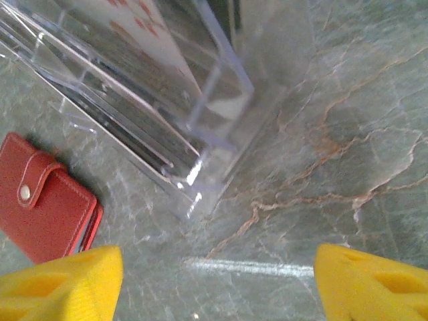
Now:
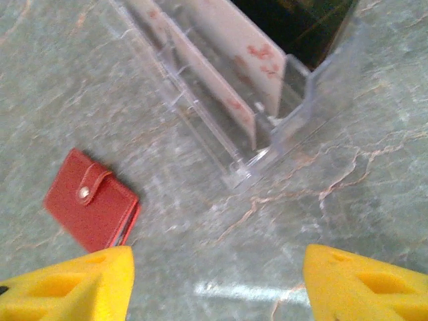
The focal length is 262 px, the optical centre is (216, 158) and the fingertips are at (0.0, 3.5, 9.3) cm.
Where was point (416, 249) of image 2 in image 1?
out of view
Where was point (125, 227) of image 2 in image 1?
[85, 235]
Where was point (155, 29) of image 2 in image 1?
out of view
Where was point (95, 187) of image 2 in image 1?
[40, 186]
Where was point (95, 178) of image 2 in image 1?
[39, 173]
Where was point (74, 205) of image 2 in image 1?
[16, 208]
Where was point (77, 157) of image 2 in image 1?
[15, 145]
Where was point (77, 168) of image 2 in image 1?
[15, 160]
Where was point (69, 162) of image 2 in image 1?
[6, 151]
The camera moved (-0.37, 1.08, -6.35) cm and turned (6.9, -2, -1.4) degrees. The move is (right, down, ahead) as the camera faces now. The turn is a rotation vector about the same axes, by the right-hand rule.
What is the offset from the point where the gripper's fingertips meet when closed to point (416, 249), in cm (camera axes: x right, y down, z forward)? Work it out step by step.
Match in image 1: out of view, so can't triangulate
Depth ≈ 15.4 cm
Right of the camera ≈ 11.9 cm
Down from the camera ≈ 5.4 cm
Offset = (right, down, depth) - fingertips = (11.9, 5.4, 15.4) - (0.0, 3.5, 9.3) = (11.9, 1.9, 6.1) cm
If I closed now, would that point be between the fingertips? no
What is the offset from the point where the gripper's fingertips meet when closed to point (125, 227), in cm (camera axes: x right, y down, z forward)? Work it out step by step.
Match in image 1: (85, 235)
Lens distortion: small
Without the rotation = (85, 235) rotated by (-6.9, 2, 1.4) degrees = (89, 266)
Shift in y = 266 - 227 = 39 px
Pixels from centre = 266 - 158 = 108 px
Depth = (focal length * move down - pixels from centre * move ahead) / shift = (262 * 1.08 - 108 * (-6.35)) / 39 = (282.96 - (-685.8)) / 39 = 968.76 / 39 = 24.8 cm
Right of the camera = (x - centre x) * depth / focal length = (125 - 216) * 24.8 / 262 = -8.6 cm
Down from the camera = (y - centre y) * depth / focal length = (227 - 158) * 24.8 / 262 = 6.5 cm
Offset = (right, down, depth) - fingertips = (-8.6, 6.5, 24.8) - (0.0, 3.5, 9.3) = (-8.6, 3.0, 15.5) cm
If I closed now, would that point be between the fingertips? no
